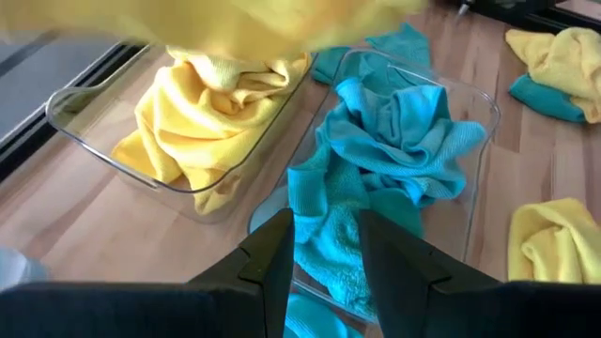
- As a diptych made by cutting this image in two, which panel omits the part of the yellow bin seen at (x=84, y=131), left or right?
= right
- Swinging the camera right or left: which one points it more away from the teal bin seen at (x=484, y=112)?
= left
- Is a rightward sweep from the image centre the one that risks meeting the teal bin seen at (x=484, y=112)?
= yes
